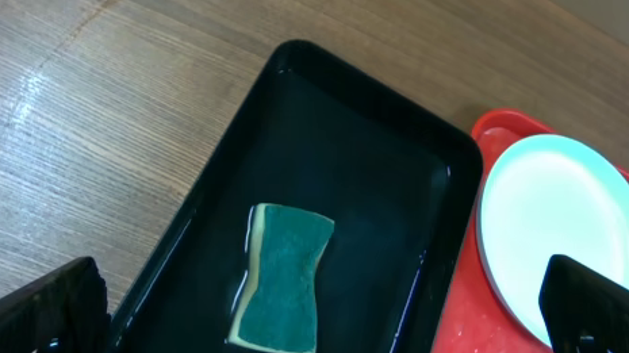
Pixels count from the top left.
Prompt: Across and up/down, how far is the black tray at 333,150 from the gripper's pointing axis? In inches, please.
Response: The alignment correction needed for the black tray at 333,150 in the gripper's frame is 0.3 inches to the right and 3.9 inches down.

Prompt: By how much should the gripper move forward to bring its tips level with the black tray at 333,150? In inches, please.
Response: 9.3 inches from the fingertips.

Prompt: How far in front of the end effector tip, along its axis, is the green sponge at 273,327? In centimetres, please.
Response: Estimated 8.5 centimetres.

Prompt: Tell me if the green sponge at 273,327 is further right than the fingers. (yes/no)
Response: No

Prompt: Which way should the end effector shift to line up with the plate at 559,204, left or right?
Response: Right.

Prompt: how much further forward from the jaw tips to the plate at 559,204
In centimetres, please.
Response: It's 25.7 centimetres.

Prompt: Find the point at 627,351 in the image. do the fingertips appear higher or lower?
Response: The fingertips are higher in the image.

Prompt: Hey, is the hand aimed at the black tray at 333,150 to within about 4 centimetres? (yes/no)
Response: No

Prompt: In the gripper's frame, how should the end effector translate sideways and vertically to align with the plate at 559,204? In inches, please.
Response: The in-plane displacement from the gripper axis to the plate at 559,204 amounts to 8.5 inches to the right and 6.6 inches down.

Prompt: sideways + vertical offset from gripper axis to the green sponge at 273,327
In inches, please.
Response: Go 1.0 inches to the left and 4.7 inches down.

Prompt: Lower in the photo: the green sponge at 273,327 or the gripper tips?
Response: The green sponge at 273,327 is lower in the photo.

